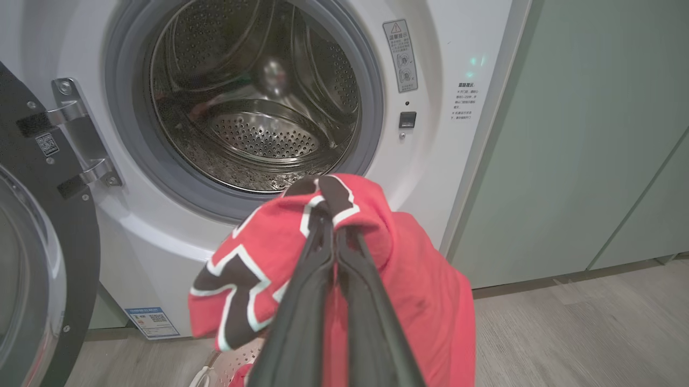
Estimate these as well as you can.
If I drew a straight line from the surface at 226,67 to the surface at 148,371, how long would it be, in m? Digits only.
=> 0.649
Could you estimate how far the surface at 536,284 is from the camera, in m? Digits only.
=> 0.736
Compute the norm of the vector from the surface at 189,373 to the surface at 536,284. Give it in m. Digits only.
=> 0.909
